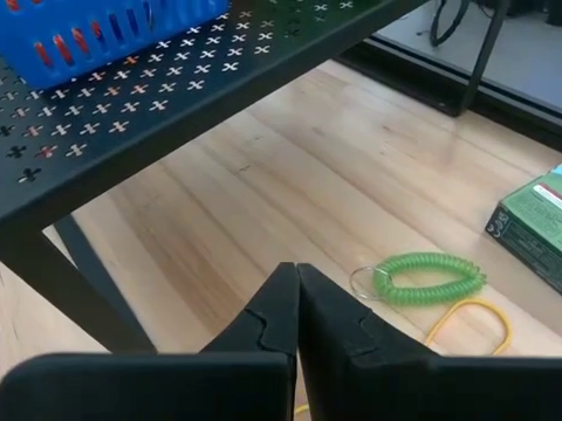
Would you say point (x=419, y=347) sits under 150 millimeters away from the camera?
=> Yes
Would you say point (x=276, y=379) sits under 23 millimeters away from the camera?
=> No
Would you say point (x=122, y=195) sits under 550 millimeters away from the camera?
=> Yes
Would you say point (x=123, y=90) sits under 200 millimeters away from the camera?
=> Yes
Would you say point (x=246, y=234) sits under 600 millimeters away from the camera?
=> Yes
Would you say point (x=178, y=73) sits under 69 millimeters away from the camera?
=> No
